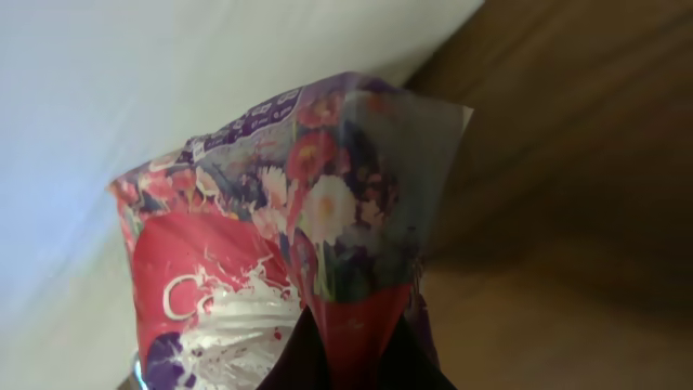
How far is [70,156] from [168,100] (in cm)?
7.2

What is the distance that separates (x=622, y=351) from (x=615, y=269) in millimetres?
40

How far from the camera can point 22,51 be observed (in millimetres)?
175

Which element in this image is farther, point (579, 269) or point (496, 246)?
point (496, 246)

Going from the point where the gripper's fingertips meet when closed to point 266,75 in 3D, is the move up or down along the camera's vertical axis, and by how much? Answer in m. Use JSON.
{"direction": "up", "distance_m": 0.111}

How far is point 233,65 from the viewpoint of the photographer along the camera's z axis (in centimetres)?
21.4

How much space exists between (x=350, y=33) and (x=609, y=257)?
0.197m

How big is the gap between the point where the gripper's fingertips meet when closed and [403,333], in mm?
28

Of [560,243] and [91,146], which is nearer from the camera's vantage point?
[560,243]

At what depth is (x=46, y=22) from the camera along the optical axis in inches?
6.69

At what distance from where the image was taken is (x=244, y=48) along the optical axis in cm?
20.9

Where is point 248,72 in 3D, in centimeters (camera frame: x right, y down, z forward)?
(-6.0, -7.7, 22.1)

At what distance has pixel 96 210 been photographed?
25.2 cm

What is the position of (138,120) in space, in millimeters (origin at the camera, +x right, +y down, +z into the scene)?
(-127, -45, 216)

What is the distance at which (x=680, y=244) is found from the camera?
166 mm

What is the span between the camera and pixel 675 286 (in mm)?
166

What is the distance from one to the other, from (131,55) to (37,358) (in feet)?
1.065

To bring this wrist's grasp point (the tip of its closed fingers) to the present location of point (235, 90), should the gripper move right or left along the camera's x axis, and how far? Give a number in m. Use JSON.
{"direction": "left", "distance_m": 0.069}

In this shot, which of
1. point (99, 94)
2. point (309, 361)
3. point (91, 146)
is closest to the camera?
point (309, 361)

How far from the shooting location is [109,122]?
21.1 centimetres

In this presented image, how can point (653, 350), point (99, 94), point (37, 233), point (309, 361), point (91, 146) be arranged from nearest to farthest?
1. point (309, 361)
2. point (653, 350)
3. point (99, 94)
4. point (91, 146)
5. point (37, 233)

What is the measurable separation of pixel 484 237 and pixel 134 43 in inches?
9.02

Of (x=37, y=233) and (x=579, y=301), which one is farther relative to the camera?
(x=37, y=233)

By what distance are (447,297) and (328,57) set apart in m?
0.176

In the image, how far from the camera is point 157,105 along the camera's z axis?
8.40 inches

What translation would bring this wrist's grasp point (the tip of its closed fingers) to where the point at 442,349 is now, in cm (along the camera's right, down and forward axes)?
(6.3, 6.4, 12.8)

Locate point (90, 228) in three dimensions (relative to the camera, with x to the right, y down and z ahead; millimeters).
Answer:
(-188, 26, 259)
